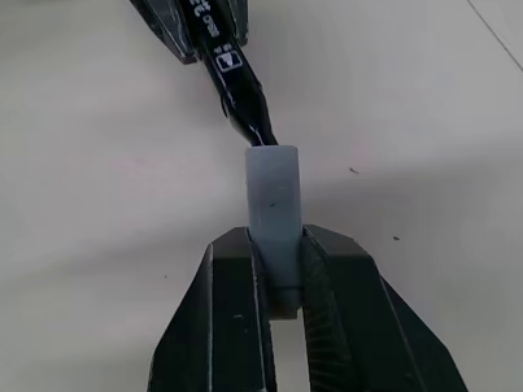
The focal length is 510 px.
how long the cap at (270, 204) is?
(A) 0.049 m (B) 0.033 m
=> (B) 0.033 m
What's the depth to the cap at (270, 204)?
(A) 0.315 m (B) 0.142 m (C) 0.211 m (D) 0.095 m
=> (D) 0.095 m
